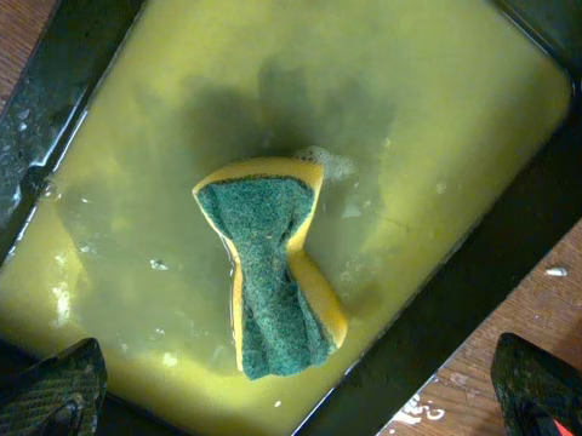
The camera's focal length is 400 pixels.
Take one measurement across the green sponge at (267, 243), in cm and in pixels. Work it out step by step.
True size ~ 9.4 cm
Edge pixels: (254, 160), (288, 375)
Size in the image = sqrt((288 - 254)**2 + (375 - 160)**2) = 218 px
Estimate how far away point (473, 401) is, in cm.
22.4
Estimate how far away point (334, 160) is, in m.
0.175
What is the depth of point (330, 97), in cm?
16.7
